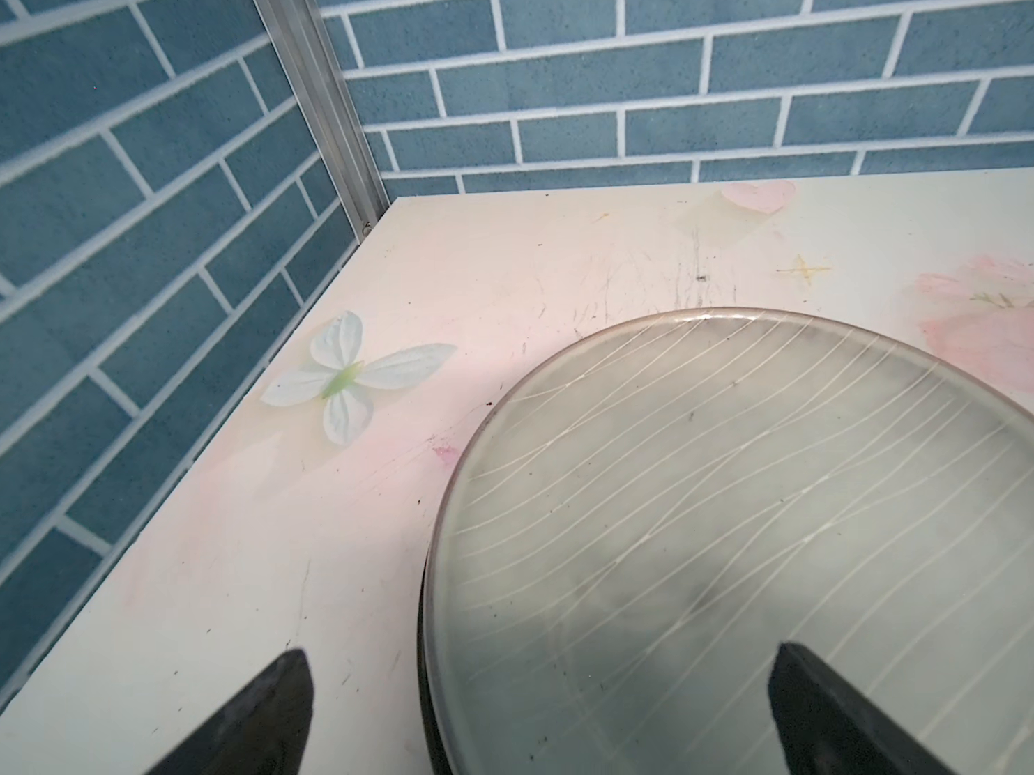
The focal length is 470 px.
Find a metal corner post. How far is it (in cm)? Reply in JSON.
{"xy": [294, 6], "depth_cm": 36.6}
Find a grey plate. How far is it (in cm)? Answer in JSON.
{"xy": [735, 483], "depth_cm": 17.3}
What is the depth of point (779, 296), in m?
0.277
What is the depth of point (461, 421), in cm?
25.1
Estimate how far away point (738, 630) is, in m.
0.150
